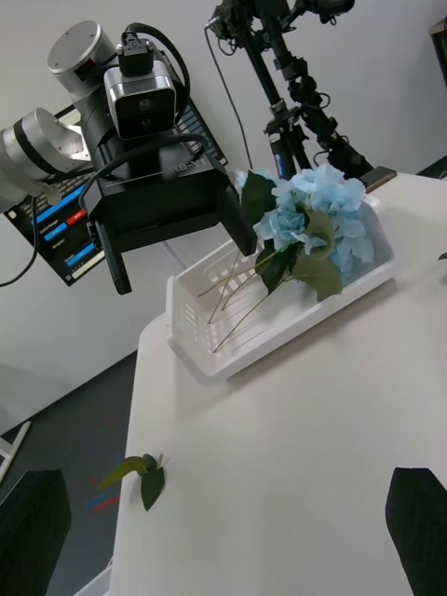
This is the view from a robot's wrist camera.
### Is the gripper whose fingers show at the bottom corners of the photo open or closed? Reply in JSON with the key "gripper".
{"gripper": "open"}

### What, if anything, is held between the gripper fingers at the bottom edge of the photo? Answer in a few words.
Nothing

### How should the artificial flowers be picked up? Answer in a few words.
Gently, by the stems

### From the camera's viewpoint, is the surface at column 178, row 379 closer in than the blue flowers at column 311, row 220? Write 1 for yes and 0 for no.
0

